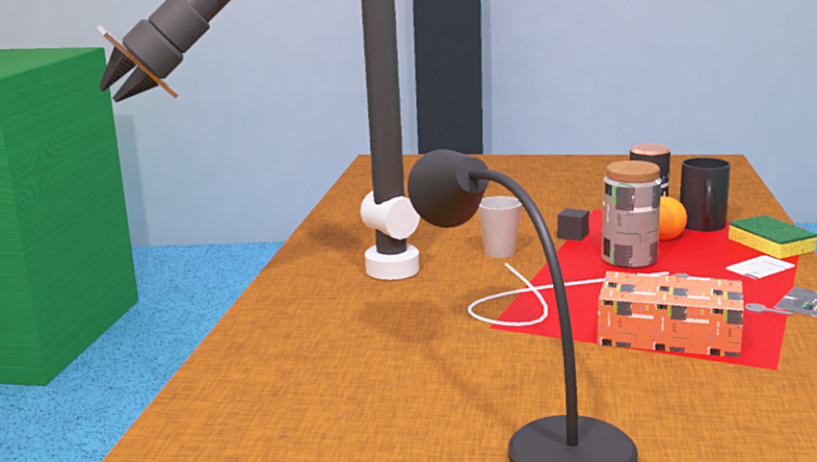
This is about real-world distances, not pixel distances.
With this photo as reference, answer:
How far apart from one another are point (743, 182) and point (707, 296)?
2.484 ft

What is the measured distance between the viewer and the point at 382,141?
134.3 cm

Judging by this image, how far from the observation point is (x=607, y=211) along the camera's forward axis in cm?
139.7

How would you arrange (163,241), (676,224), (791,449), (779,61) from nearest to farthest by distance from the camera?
(791,449) < (676,224) < (779,61) < (163,241)

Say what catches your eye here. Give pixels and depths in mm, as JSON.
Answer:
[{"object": "key", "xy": [763, 309], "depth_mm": 1238}]

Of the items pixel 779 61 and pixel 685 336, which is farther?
pixel 779 61

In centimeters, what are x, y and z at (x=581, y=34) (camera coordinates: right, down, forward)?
(66.1, -75.3, 365.5)

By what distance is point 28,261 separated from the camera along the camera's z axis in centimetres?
264.9

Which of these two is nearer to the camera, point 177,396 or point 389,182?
point 177,396

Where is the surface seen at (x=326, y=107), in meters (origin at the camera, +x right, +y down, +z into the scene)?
(-0.323, -0.485, 3.746)

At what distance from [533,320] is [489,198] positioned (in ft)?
1.010

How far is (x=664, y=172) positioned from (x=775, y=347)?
0.504 meters

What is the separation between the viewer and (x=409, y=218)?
1.382 metres

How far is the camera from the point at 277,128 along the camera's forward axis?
12.378 feet

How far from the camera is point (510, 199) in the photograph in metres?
1.492

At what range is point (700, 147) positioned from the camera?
3793 millimetres

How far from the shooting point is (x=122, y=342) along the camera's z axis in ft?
9.933

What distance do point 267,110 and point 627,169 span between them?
2558 millimetres
